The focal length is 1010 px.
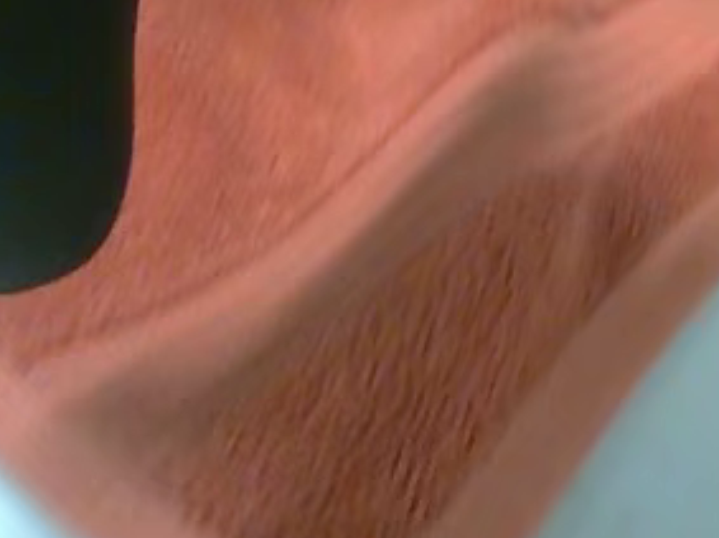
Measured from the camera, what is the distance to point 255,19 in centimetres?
23.9

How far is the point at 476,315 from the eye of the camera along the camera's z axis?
0.185 metres

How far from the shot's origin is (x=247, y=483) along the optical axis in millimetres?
156

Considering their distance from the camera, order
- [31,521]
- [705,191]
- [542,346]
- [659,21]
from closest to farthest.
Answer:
1. [31,521]
2. [542,346]
3. [705,191]
4. [659,21]

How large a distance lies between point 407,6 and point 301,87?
47mm

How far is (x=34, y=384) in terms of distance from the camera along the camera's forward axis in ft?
0.533

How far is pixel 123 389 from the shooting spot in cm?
16.4

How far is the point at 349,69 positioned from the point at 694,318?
97 mm

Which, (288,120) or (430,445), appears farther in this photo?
(288,120)

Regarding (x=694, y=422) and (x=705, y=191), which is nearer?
(x=694, y=422)

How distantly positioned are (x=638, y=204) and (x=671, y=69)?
60 mm

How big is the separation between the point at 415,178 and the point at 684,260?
0.196ft

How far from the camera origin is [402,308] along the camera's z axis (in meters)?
0.184

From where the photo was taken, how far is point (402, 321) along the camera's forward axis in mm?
181

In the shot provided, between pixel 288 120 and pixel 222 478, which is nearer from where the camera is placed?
pixel 222 478

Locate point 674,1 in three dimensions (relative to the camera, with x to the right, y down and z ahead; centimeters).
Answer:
(9.4, -8.0, 28.5)

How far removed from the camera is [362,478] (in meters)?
0.159

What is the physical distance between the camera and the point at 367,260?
190 millimetres

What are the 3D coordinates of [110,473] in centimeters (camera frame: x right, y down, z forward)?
(-3.5, 2.9, 15.4)

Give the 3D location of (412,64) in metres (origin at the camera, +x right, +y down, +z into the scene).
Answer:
(0.013, -0.049, 0.237)

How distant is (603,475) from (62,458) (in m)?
0.083

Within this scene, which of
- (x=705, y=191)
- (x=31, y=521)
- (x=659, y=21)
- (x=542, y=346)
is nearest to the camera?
(x=31, y=521)
